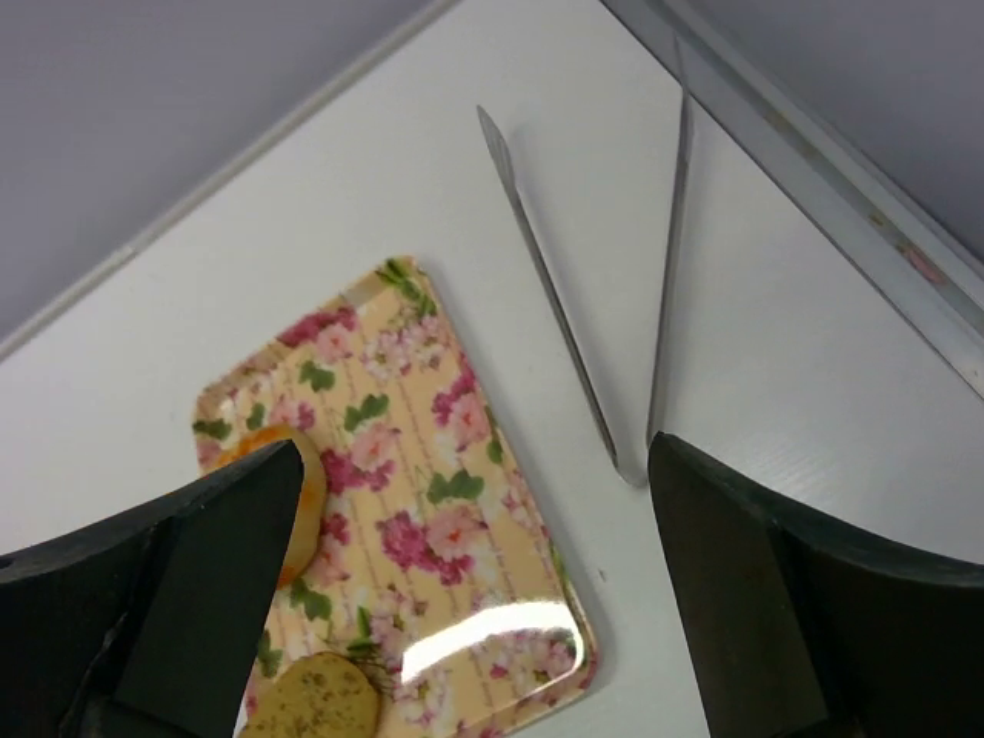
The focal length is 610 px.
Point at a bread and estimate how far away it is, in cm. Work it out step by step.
Position in the image: (323, 698)
Opposite edges: (262, 695), (377, 695)
Size in the image = 377 - 262 = 115 px
Physical size ≈ 5.9 cm
Distance = focal length * physical size / size in the image = 610 * 5.9 / 115 = 31.3 cm
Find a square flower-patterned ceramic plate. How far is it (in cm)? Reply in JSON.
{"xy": [435, 583], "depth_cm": 34.3}
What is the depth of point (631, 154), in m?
0.393
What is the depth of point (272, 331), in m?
0.471
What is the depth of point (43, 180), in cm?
52.5
